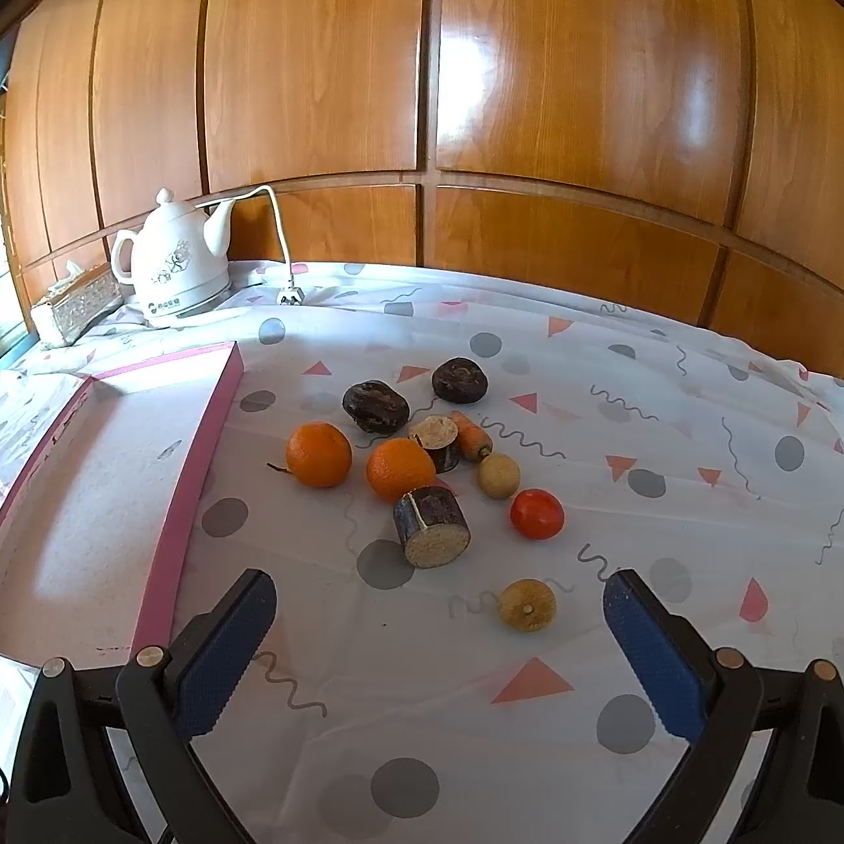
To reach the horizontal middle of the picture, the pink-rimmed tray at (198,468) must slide right.
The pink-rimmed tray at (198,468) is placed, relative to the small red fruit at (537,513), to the left in this shot.
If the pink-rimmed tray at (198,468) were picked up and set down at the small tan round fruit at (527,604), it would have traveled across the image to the right.
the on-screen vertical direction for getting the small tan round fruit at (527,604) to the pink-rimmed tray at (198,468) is up
